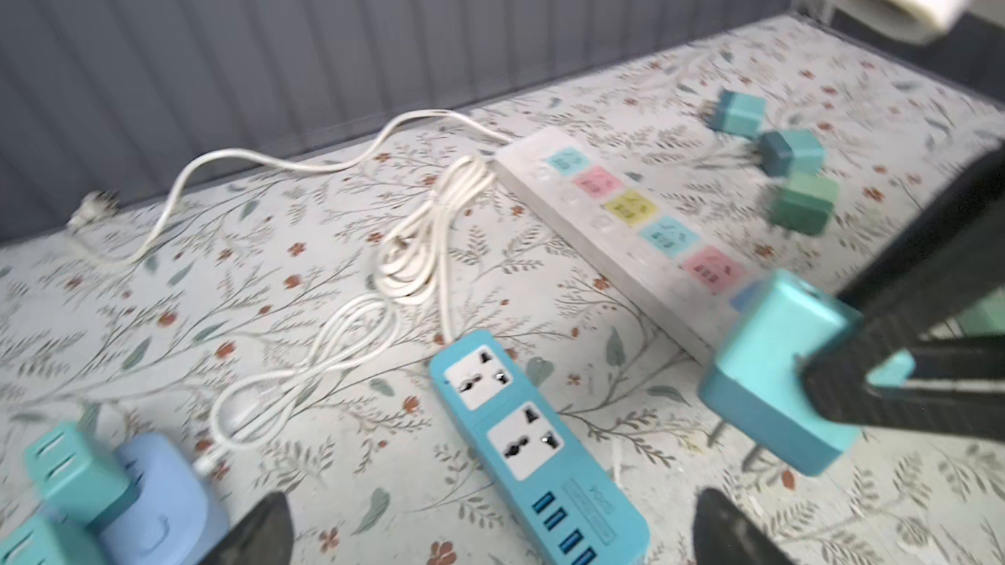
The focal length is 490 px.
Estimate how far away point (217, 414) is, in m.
0.31
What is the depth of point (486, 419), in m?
0.29
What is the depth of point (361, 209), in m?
0.49
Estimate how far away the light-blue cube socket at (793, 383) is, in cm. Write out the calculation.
Real span ≈ 4.9 cm
Edges: (754, 440), (847, 306)
Span in pixels = √((847 - 754)² + (440 - 306)²) = 163 px
Depth = focal length · real span / span in pixels = 490 · 4.9 / 163 = 14.7 cm
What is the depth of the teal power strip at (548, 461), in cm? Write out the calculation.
Real span ≈ 5.1 cm
Edges: (500, 493), (579, 442)
Span in pixels = √((579 - 500)² + (493 - 442)²) = 94 px
Depth = focal length · real span / span in pixels = 490 · 5.1 / 94 = 26.6 cm
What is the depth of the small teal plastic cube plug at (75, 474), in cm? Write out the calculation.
Real span ≈ 5.7 cm
Edges: (46, 433), (109, 521)
Span in pixels = √((109 - 46)² + (521 - 433)²) = 108 px
Depth = focal length · real span / span in pixels = 490 · 5.7 / 108 = 25.9 cm
